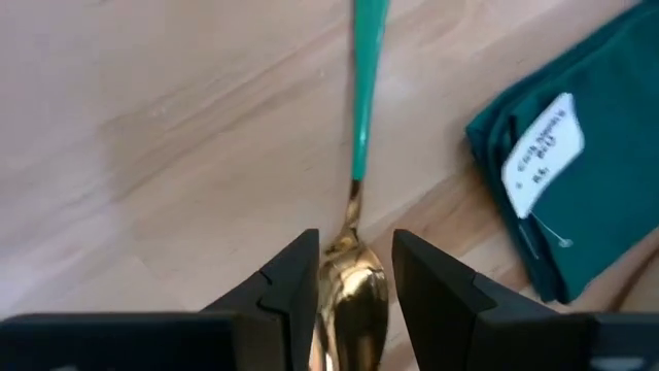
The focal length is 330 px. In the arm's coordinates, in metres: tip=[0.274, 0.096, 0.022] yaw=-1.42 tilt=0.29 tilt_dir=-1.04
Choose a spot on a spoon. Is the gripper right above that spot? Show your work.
Spoon: pixel (353, 294)
Spot straight below the gripper: (332, 213)
Offset right in the picture: about 0.004 m
Offset up in the picture: about -0.028 m
Picture right, in the arm's axes = (cos(yaw), sin(yaw)) = (cos(-1.42), sin(-1.42)) = (0.150, -0.989)
Picture up, in the arm's axes = (-sin(yaw), cos(yaw)) = (0.989, 0.150)
Move = offset right * picture right + offset up * picture up = 0.004 * (0.150, -0.989) + (-0.028) * (0.989, 0.150) = (-0.027, -0.008) m
Goal = tip + move = (0.274, 0.096) + (-0.027, -0.008) = (0.247, 0.088) m
Distance to move = sqrt((-0.027)^2 + (-0.008)^2) = 0.028 m
Lined up (within 0.02 m)? 0.028 >= 0.02, so no
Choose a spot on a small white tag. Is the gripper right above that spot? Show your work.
Small white tag: pixel (548, 148)
Spot straight below the gripper: (332, 213)
Offset right in the picture: about 0.098 m
Offset up in the picture: about 0.026 m
Picture right, in the arm's axes = (cos(yaw), sin(yaw)) = (cos(-1.42), sin(-1.42)) = (0.150, -0.989)
Picture up, in the arm's axes = (-sin(yaw), cos(yaw)) = (0.989, 0.150)
Move = offset right * picture right + offset up * picture up = 0.098 * (0.150, -0.989) + 0.026 * (0.989, 0.150) = (0.040, -0.093) m
Goal = tip + move = (0.274, 0.096) + (0.040, -0.093) = (0.314, 0.003) m
Distance to move = sqrt(0.040^2 + (-0.093)^2) = 0.101 m
Lined up (within 0.02 m)? 0.101 >= 0.02, so no
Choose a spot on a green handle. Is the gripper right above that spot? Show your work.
Green handle: pixel (365, 41)
Spot straight below the gripper: (332, 213)
Offset right in the picture: about 0.012 m
Offset up in the picture: about 0.069 m
Picture right, in the arm's axes = (cos(yaw), sin(yaw)) = (cos(-1.42), sin(-1.42)) = (0.150, -0.989)
Picture up, in the arm's axes = (-sin(yaw), cos(yaw)) = (0.989, 0.150)
Move = offset right * picture right + offset up * picture up = 0.012 * (0.150, -0.989) + 0.069 * (0.989, 0.150) = (0.070, -0.002) m
Goal = tip + move = (0.274, 0.096) + (0.070, -0.002) = (0.344, 0.094) m
Distance to move = sqrt(0.070^2 + (-0.002)^2) = 0.070 m
Lined up (within 0.02 m)? 0.070 >= 0.02, so no
